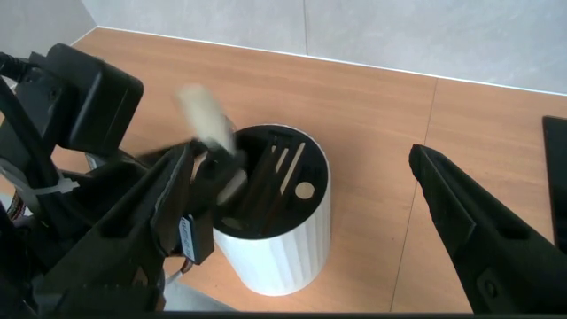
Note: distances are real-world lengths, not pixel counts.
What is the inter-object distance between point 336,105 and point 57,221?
1.721 feet

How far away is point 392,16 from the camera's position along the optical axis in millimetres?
555

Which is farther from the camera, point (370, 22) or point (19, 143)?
point (370, 22)

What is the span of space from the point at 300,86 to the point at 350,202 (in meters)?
0.315

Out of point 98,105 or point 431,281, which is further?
point 431,281

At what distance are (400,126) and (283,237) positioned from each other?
36.6 centimetres

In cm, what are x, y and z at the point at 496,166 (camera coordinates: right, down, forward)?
(35.3, 1.3, 47.5)

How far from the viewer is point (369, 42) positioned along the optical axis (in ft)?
2.025

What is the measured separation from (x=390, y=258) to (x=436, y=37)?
42.5 cm

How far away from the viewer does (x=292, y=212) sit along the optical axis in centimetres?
31.7

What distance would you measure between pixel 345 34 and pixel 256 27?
0.723 feet

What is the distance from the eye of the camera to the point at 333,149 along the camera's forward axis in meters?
0.546

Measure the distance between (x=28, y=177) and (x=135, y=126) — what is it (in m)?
0.552

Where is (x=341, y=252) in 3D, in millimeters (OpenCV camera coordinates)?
(87, 140, 433)

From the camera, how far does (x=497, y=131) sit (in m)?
0.515

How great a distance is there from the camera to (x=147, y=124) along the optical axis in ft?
2.228

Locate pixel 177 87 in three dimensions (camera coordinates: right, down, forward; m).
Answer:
(-0.271, -0.183, 0.742)

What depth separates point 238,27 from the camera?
0.728m

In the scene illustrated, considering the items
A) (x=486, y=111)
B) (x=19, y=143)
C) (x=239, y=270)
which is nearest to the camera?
(x=19, y=143)

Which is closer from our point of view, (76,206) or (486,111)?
(76,206)

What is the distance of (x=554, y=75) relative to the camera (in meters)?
0.524

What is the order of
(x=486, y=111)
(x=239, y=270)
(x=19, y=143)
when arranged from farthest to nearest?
(x=486, y=111), (x=239, y=270), (x=19, y=143)

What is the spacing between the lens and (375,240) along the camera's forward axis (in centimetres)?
43.5
